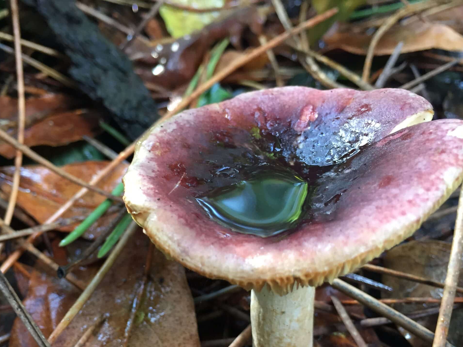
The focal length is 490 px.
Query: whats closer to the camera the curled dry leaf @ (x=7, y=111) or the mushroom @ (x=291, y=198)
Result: the mushroom
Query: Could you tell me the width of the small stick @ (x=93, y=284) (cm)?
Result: 0.2 cm
